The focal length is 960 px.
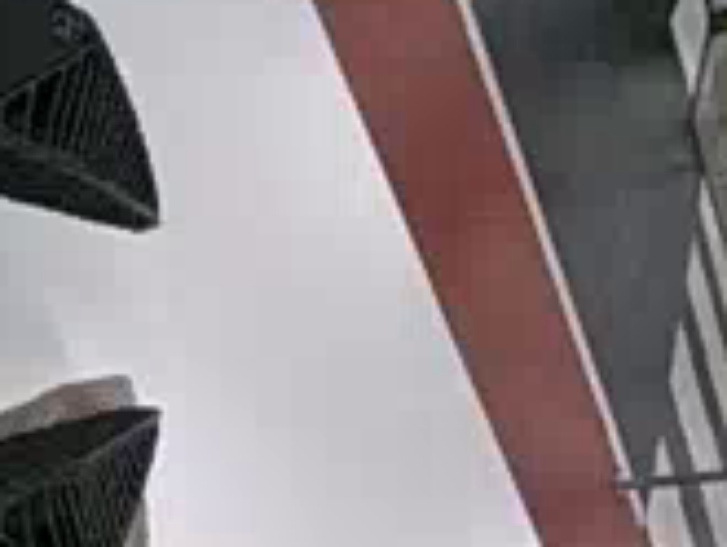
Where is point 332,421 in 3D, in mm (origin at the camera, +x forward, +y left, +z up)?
(337, 10, -52)

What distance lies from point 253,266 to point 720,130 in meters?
6.66

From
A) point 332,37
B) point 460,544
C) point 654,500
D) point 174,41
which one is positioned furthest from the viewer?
point 654,500

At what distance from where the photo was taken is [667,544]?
386.4cm

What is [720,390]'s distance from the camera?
5242 mm

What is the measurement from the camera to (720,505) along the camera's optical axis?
15.763 ft

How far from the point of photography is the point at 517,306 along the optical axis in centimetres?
285.4

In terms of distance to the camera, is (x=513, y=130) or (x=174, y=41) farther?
(x=513, y=130)

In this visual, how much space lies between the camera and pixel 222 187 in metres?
0.31

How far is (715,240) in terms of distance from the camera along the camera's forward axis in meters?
6.01

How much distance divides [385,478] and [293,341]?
0.07 meters

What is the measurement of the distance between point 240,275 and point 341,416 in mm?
68

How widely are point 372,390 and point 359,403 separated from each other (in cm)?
1.2

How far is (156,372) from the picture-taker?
271mm

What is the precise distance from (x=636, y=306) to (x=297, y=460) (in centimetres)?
391.0

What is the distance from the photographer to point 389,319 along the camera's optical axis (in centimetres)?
38.5

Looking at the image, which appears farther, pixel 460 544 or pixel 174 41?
pixel 460 544

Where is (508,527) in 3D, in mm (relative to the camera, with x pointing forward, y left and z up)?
(450, -70, -122)

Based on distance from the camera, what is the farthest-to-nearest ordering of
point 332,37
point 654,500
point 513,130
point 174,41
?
point 654,500, point 513,130, point 332,37, point 174,41

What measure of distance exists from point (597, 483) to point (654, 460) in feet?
2.49

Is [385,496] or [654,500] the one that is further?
[654,500]

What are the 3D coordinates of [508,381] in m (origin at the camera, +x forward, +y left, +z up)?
(2.716, -0.422, -0.313)

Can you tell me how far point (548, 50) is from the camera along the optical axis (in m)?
3.57
